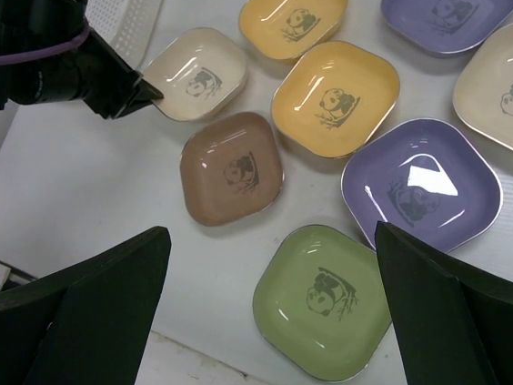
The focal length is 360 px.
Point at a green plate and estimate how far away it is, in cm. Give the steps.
Location: (320, 306)
Endpoints: (266, 268), (382, 337)
Size in the image = √((382 − 266)² + (337 − 268)²) = 135 px
Actual size ≈ 14.3 cm
Distance from the camera = focal length × actual size / size in the image = 360 × 14.3 / 135 = 38.1 cm
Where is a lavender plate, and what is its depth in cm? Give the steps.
Location: (421, 180)
Endpoints: (360, 226), (479, 156)
Size in the image = √((479 − 360)² + (226 − 156)²) = 138 px
Actual size ≈ 14.3 cm
Distance from the camera = focal length × actual size / size in the image = 360 × 14.3 / 138 = 37.3 cm
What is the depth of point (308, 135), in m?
0.466
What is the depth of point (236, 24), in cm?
57.1
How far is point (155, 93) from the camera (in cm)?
49.9
